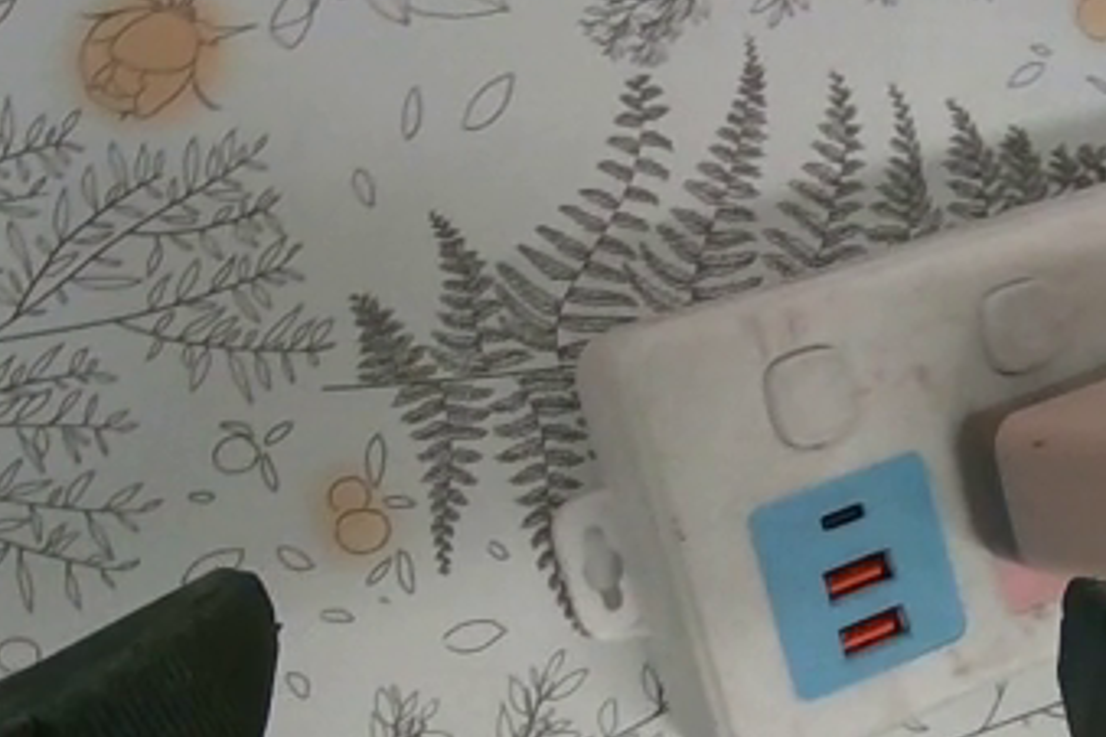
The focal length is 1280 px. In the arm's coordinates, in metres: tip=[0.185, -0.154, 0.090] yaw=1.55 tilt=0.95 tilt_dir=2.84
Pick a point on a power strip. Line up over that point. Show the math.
Power strip: at (696, 425)
Going straight down, the gripper lands at: (501, 558)
Error right in the picture: about 0.024 m
Error up in the picture: about 0.022 m
Picture right, in the arm's axes = (cos(yaw), sin(yaw)) = (cos(1.55), sin(1.55)) = (0.021, 1.000)
Picture up, in the arm's axes = (-sin(yaw), cos(yaw)) = (-1.000, 0.021)
Move = error right * picture right + error up * picture up = 0.024 * (0.021, 1.000) + 0.022 * (-1.000, 0.021) = (-0.021, 0.024) m
New position = tip + move = (0.185, -0.154) + (-0.021, 0.024) = (0.164, -0.130) m
Distance to move = sqrt((-0.021)^2 + 0.024^2) = 0.032 m
Already lined up (within 0.02 m)? 0.032 >= 0.02, so no
